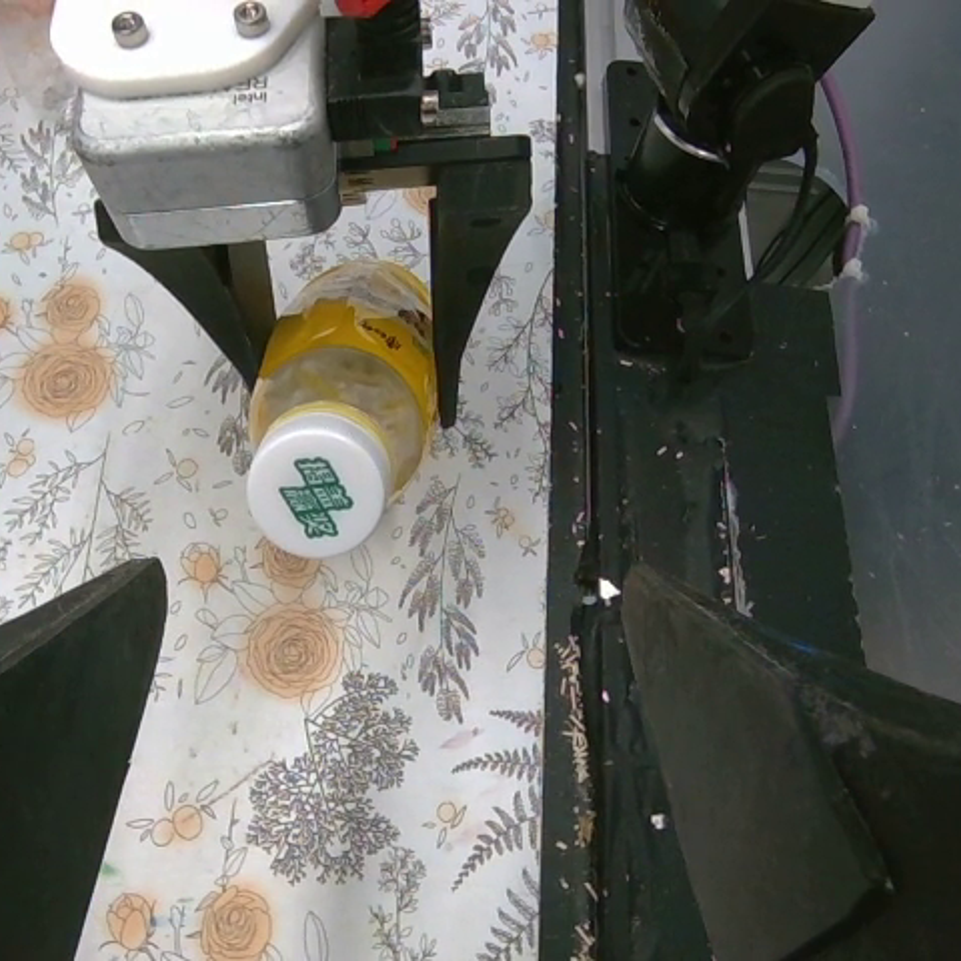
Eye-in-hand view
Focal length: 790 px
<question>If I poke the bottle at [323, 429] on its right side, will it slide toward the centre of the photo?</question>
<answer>No.</answer>
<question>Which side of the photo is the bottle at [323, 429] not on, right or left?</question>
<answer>Right.</answer>
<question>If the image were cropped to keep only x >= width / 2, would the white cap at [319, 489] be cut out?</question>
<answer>Yes.</answer>
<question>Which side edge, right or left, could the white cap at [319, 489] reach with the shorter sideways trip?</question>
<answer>Left.</answer>
